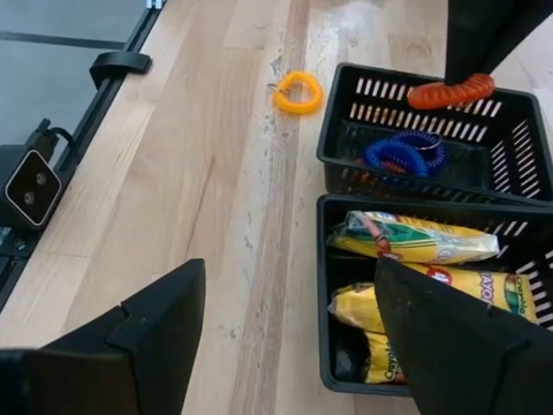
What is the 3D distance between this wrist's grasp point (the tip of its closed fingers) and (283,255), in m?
0.16

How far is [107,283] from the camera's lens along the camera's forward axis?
249 mm

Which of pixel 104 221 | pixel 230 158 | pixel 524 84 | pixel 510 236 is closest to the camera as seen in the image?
pixel 510 236

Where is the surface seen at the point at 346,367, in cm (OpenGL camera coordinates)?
(4.1, -9.5, -22.4)

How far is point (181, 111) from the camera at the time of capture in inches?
13.87

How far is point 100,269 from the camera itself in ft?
0.83

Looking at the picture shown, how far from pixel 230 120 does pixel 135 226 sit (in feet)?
0.45

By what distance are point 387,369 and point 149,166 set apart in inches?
9.20

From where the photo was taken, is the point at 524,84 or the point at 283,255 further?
the point at 524,84

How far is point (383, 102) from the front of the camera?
0.33 m

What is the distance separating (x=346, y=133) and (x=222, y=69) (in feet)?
0.50

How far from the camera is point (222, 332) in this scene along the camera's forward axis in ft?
0.77

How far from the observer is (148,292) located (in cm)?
8.0

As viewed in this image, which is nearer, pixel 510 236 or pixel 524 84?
pixel 510 236

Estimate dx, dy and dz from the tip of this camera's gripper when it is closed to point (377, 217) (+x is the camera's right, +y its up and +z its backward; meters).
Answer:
(0.054, 0.013, -0.110)

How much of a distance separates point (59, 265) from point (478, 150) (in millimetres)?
353

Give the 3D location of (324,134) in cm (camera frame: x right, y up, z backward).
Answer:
(3.3, 5.1, -26.5)

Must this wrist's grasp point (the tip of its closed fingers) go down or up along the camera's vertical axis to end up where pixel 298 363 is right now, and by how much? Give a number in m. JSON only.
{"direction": "down", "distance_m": 0.076}

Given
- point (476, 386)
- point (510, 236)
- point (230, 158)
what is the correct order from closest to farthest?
point (476, 386) → point (510, 236) → point (230, 158)

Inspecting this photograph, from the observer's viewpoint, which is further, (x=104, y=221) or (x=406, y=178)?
(x=104, y=221)

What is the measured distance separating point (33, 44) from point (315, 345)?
2.14m

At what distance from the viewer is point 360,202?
0.768 ft

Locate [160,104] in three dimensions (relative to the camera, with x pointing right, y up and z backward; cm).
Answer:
(-11.3, 10.1, -35.7)

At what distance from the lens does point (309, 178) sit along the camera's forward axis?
0.31 m

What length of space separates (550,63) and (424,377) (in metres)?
0.47

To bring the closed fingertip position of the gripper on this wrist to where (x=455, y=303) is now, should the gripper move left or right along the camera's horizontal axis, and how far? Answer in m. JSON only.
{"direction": "right", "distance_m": 0.033}

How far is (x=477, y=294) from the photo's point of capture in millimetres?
232
